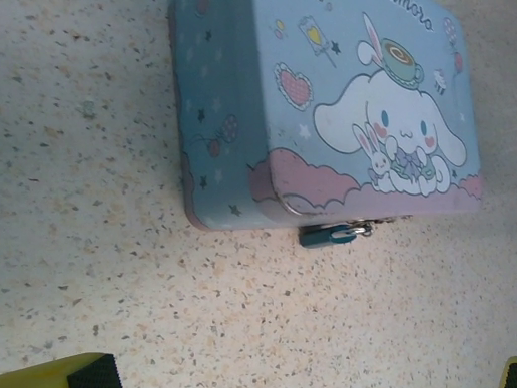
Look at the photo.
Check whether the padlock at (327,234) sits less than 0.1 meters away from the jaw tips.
No

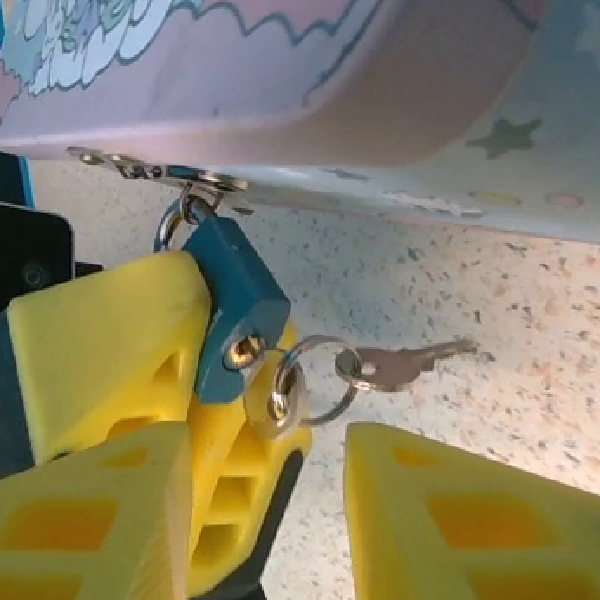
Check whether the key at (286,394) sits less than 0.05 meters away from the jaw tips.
Yes

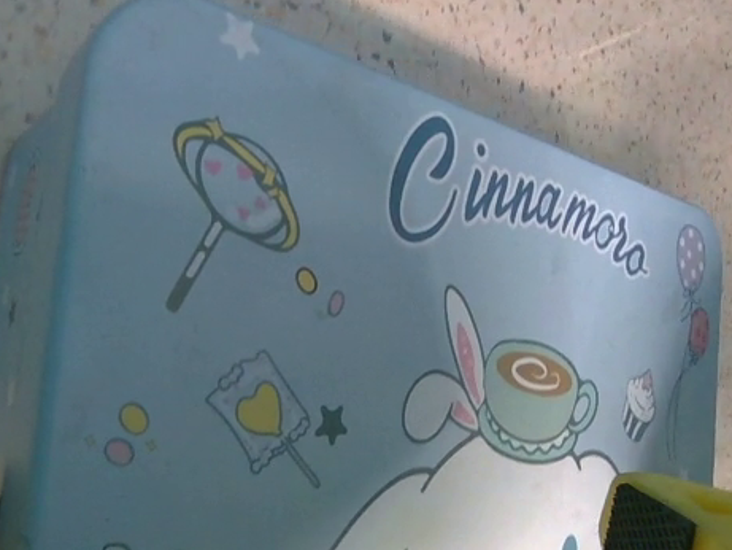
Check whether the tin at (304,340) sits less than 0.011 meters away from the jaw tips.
No

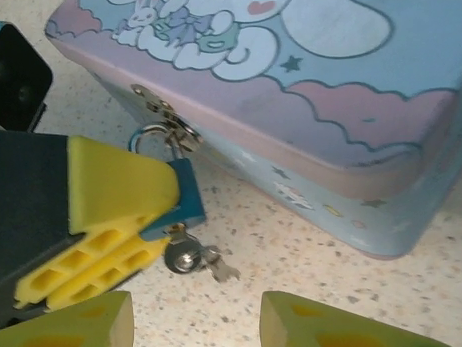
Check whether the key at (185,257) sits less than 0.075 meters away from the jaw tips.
Yes

